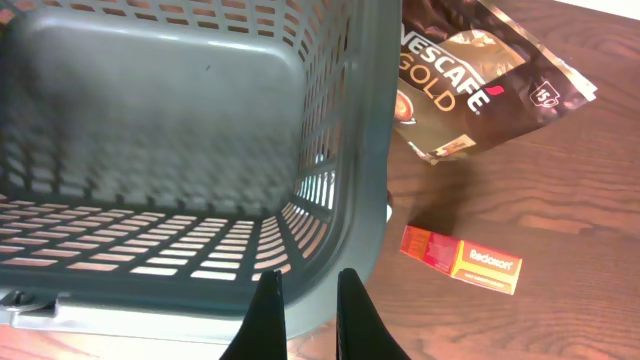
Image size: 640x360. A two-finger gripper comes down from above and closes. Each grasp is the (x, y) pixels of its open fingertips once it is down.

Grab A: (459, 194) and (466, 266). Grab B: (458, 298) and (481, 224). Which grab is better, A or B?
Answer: B

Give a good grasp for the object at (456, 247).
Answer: [[462, 288], [477, 234]]

